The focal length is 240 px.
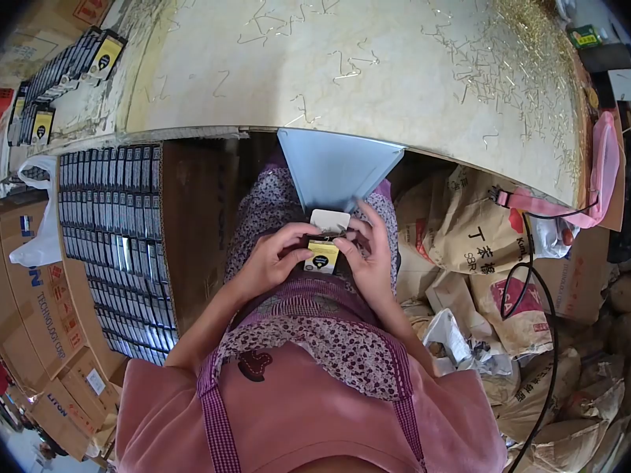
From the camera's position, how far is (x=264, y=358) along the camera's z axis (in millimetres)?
204

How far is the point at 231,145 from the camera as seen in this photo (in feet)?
2.945

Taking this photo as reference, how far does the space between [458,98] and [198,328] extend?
482 mm

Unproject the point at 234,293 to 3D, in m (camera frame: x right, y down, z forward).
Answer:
(-0.113, 0.079, 0.317)

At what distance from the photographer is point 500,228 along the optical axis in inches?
18.20

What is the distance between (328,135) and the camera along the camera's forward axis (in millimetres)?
255

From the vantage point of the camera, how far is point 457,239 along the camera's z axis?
1.912 ft

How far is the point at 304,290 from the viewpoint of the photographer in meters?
0.336

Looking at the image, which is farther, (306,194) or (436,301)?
(436,301)

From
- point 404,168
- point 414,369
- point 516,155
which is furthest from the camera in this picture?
point 404,168

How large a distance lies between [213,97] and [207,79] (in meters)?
0.029

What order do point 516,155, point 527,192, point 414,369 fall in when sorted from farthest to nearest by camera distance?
point 527,192
point 516,155
point 414,369

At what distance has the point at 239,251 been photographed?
42.2 centimetres

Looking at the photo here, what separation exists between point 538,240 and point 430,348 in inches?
25.29

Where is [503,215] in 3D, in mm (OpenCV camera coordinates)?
(442, -53, 443)

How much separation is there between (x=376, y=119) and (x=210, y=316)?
33.7cm

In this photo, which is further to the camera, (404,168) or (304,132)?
(404,168)

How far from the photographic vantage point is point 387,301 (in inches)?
12.89

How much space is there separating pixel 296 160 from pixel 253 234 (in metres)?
0.195

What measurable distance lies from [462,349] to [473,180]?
0.590 metres

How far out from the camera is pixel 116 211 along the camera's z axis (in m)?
0.300

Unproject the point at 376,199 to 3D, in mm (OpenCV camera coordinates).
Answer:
(128, -78, 498)

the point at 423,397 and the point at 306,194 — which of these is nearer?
the point at 423,397
